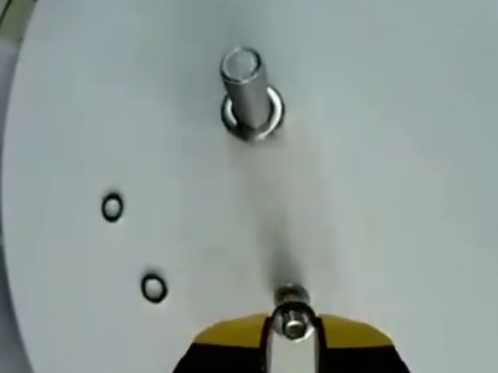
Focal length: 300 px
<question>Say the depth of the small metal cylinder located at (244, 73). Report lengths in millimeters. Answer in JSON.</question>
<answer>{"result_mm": 116}</answer>
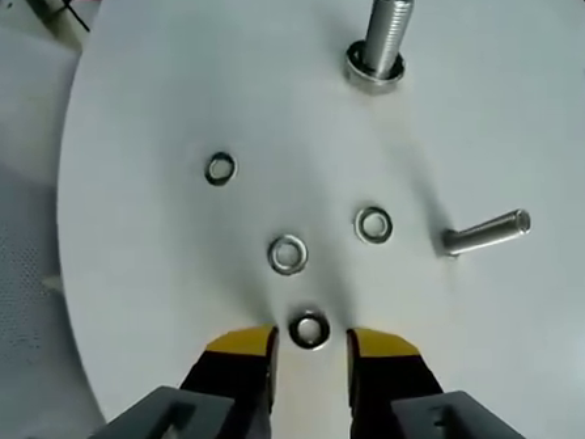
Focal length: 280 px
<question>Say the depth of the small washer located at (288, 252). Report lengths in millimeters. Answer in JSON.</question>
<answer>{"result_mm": 130}</answer>
